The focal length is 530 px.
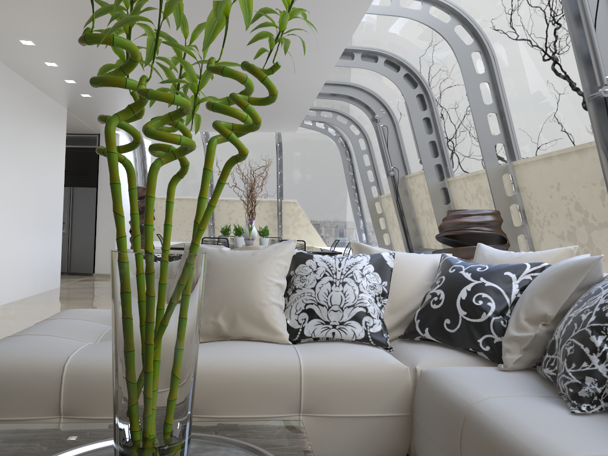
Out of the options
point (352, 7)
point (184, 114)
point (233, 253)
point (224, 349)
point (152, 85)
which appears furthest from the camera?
point (152, 85)

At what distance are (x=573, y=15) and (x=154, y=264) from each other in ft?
11.3

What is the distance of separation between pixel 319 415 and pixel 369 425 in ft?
0.68

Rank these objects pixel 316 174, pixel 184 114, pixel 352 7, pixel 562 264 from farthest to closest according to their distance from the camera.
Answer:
1. pixel 316 174
2. pixel 352 7
3. pixel 562 264
4. pixel 184 114

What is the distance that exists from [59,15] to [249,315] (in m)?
3.86

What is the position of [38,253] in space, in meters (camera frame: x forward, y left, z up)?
(7.61, 3.83, -0.37)

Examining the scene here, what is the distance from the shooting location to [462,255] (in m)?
4.03

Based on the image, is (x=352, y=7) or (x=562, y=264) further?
(x=352, y=7)

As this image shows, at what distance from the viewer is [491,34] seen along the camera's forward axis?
4782 millimetres

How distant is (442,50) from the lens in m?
5.63

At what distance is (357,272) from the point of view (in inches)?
102

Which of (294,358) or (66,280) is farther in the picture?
(66,280)

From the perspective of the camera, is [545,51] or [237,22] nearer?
[545,51]

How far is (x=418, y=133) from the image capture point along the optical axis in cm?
646

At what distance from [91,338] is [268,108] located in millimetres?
6046

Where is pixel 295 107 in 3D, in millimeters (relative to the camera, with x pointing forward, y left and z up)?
(7926, 130, 1819)

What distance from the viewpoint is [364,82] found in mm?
7608

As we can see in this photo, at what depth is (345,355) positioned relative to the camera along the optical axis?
2231mm

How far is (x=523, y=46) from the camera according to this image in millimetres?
4424

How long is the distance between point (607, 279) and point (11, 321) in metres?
5.44

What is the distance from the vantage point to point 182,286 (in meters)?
1.07

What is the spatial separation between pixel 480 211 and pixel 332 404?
248 centimetres

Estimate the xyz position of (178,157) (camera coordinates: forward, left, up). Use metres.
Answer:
(1.06, 0.25, 0.14)
